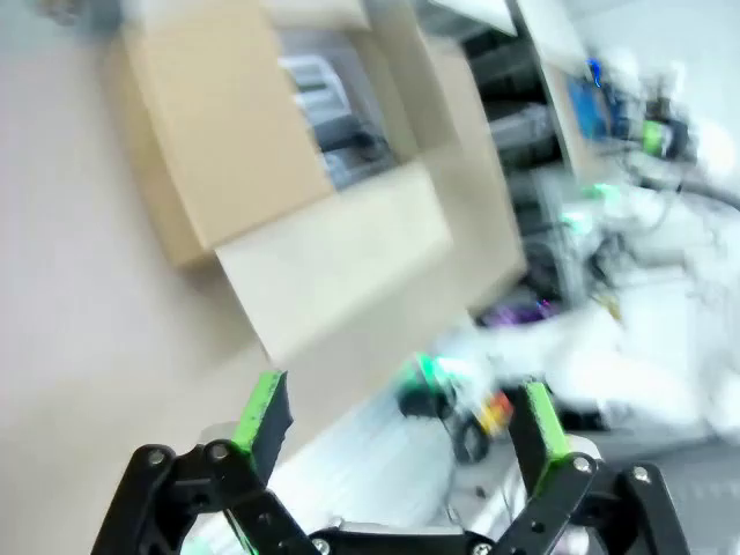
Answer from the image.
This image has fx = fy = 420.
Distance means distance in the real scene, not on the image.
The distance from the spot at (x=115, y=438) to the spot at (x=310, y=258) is 28.3 centimeters.
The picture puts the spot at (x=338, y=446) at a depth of 73.4 centimeters.
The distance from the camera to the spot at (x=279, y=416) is 12.9 centimeters.
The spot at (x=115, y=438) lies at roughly 35.6 centimeters from the camera.
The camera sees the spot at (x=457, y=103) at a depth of 87.3 centimeters.
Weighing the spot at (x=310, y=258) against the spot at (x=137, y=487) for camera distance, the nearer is the spot at (x=137, y=487).
